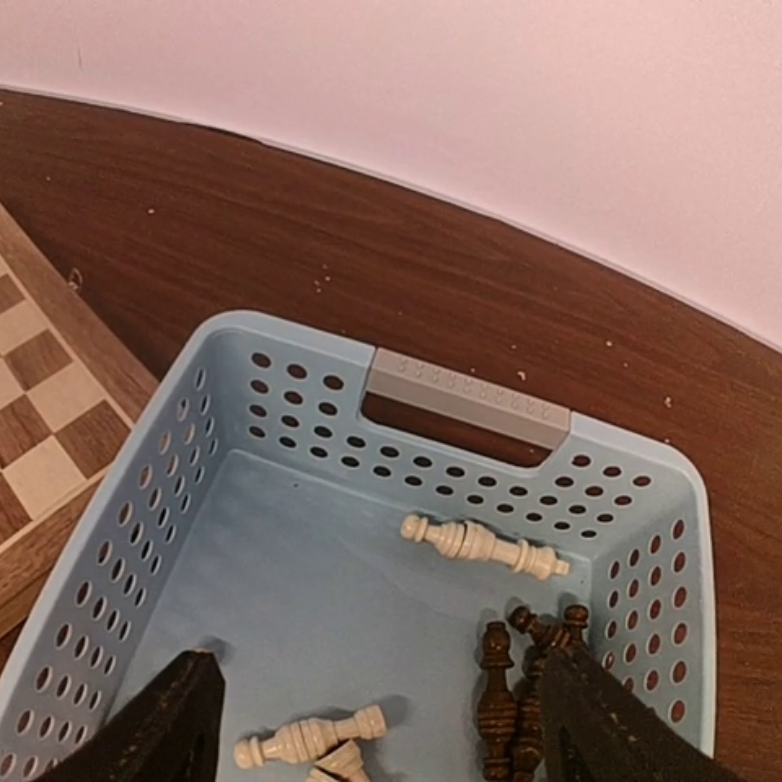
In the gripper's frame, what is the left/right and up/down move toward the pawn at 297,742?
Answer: Adjust 3.0 cm left and 10.3 cm down.
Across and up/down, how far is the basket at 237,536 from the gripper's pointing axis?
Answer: Go 6.2 cm left and 6.7 cm down.
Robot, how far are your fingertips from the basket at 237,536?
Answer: The gap is 15.4 cm.
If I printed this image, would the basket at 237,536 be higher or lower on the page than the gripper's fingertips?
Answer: The basket at 237,536 is higher in the image.
